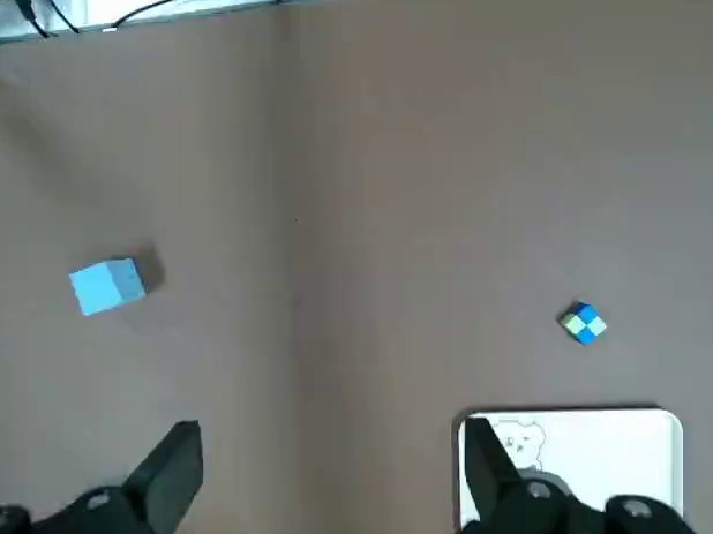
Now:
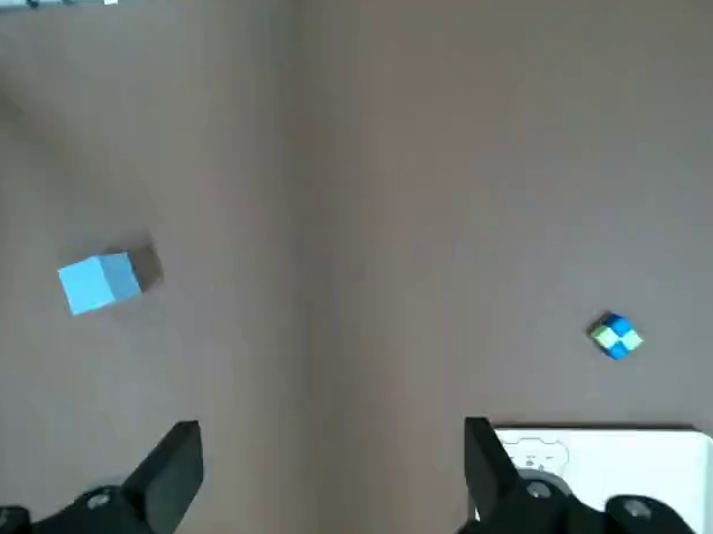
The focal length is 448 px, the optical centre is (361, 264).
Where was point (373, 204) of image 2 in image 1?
[356, 208]
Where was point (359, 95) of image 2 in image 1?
[341, 109]
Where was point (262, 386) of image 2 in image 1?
[259, 379]
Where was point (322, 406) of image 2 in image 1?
[314, 396]
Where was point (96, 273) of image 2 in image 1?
[104, 277]
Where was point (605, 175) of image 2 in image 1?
[566, 176]
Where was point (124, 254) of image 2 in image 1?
[128, 260]
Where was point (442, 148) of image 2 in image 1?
[417, 155]
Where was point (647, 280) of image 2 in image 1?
[610, 271]
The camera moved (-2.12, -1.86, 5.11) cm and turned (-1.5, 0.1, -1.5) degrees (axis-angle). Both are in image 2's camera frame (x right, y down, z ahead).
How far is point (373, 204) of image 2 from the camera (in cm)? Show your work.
Same point in image 1: (356, 208)
Lens distortion: small
Without the rotation = (356, 208) rotated by (1.5, -0.1, 1.5) degrees = (357, 196)
Shift in x = 357 − 373 = -16 px
Pixels from centre = 357 − 361 = -4 px
Depth = (focal length × move right − pixels from centre × move ahead) / shift = (448 × (-2.12) − (-4) × 5.11) / (-16) = (-949.76 − (-20.44)) / (-16) = -929.32 / (-16) = 58.1 cm
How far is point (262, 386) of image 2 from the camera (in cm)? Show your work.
Same point in image 1: (259, 379)
Lens distortion: small
Without the rotation = (259, 379) rotated by (1.5, -0.1, 1.5) degrees = (256, 364)
Shift in y = 364 − 386 = -22 px
Pixels from centre = 364 − 264 = 100 px
Depth = (focal length × move down − pixels from centre × move ahead) / shift = (448 × (-1.86) − 100 × 5.11) / (-22) = (-833.28 − 511) / (-22) = -1344.28 / (-22) = 61.1 cm
